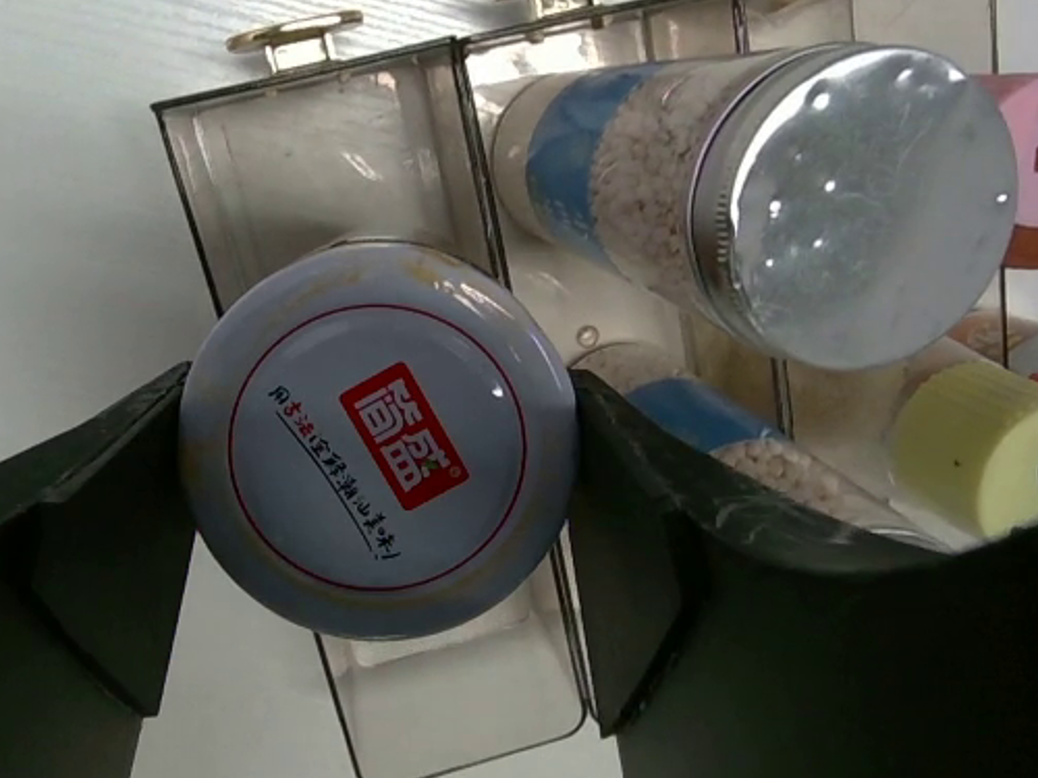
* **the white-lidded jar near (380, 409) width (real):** 0.059 m
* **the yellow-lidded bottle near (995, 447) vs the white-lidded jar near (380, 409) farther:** The yellow-lidded bottle
